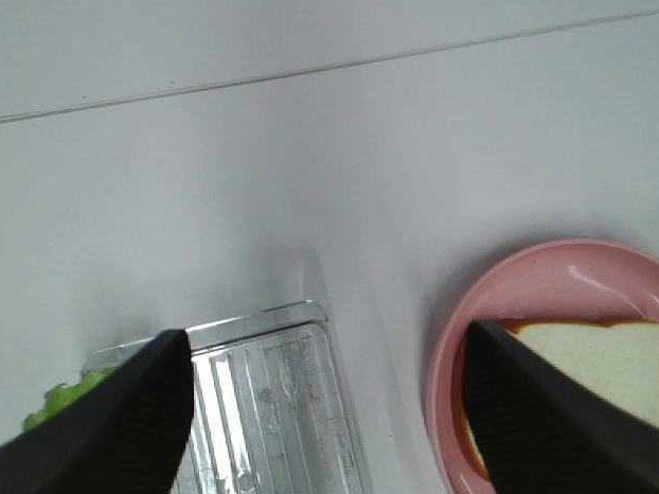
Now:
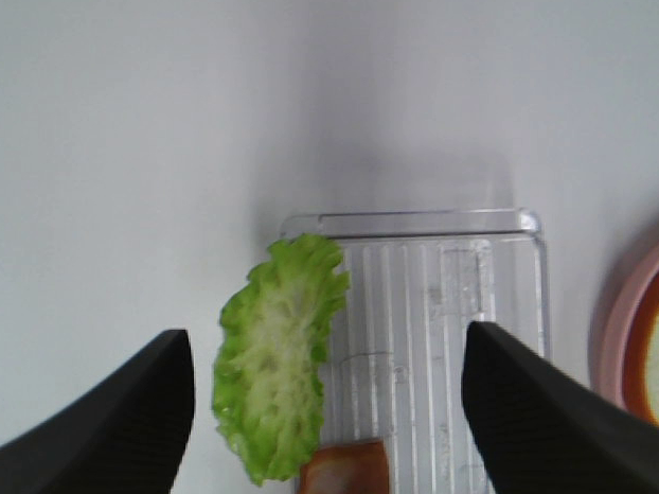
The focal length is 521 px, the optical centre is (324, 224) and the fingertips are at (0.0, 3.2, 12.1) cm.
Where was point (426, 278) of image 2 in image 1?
[254, 380]
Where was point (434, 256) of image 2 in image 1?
[258, 356]
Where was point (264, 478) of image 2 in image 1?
out of view
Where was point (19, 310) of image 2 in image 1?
out of view
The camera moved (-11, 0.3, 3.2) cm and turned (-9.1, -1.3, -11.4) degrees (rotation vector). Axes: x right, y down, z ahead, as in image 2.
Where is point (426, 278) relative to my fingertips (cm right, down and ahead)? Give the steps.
In image 1: (254, 380)
Lens distortion: small
Without the rotation = (254, 380) rotated by (9.1, 1.3, 11.4) degrees = (248, 278)
Parallax in x = 248 - 426 = -178 px
Pixels from centre = 248 - 324 = -76 px
Depth = (focal length * move right - pixels from centre * move ahead) / parallax = (521 * (-11) - (-76) * 3.2) / (-178) = (-5731 - (-243.2)) / (-178) = -5487.8 / (-178) = 30.8 cm
Right of the camera = (x - centre x) * depth / focal length = (426 - 324) * 30.8 / 521 = 6.0 cm
Down from the camera = (y - centre y) * depth / focal length = (278 - 224) * 30.8 / 521 = 3.2 cm
Offset = (right, down, depth) - fingertips = (6.0, 3.2, 30.8) - (0.0, 3.2, 12.1) = (6.0, 0.0, 18.7) cm
Between the fingers? no
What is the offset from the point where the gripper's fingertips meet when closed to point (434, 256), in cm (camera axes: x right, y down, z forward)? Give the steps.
In image 1: (258, 356)
Lens distortion: small
Without the rotation = (258, 356) rotated by (9.1, 1.3, 11.4) degrees = (255, 257)
Parallax in x = 255 - 434 = -179 px
Pixels from centre = 255 - 324 = -69 px
Depth = (focal length * move right - pixels from centre * move ahead) / parallax = (521 * (-11) - (-69) * 3.2) / (-179) = (-5731 - (-220.8)) / (-179) = -5510.2 / (-179) = 30.8 cm
Right of the camera = (x - centre x) * depth / focal length = (434 - 324) * 30.8 / 521 = 6.5 cm
Down from the camera = (y - centre y) * depth / focal length = (256 - 224) * 30.8 / 521 = 1.9 cm
Offset = (right, down, depth) - fingertips = (6.5, 1.9, 30.8) - (0.0, 3.2, 12.1) = (6.5, -1.3, 18.7) cm
Between the fingers? no
